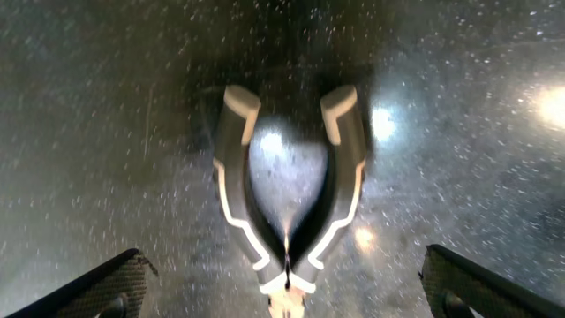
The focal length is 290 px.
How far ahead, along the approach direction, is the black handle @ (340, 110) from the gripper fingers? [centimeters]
3.6 cm forward.

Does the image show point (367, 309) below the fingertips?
Yes.

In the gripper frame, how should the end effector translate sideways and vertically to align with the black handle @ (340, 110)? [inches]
0.9 in to the right, 1.7 in up.

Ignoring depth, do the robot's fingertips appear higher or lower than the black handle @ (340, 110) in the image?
Lower.

